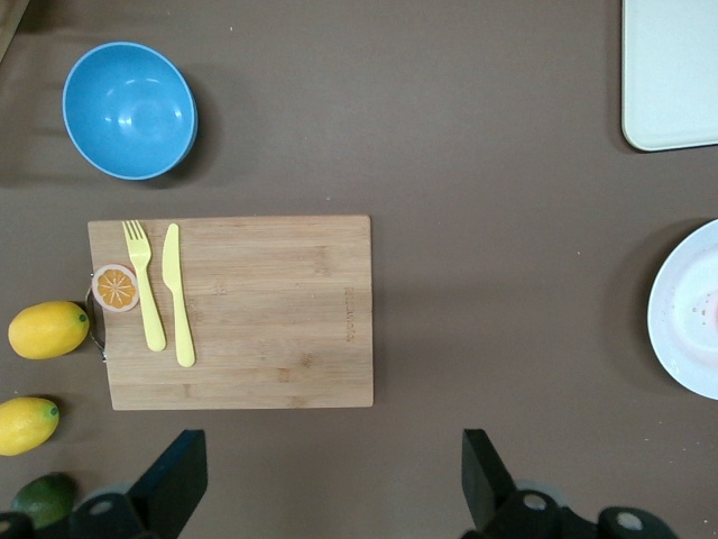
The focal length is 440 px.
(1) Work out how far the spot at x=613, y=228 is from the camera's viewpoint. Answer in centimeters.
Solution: about 52 centimeters
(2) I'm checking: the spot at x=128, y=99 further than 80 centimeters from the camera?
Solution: no
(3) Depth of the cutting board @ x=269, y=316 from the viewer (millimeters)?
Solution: about 526 millimeters
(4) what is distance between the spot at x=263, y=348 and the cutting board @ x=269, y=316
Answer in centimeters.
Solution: about 4 centimeters
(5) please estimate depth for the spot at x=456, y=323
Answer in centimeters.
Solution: about 54 centimeters
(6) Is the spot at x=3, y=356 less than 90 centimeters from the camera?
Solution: yes
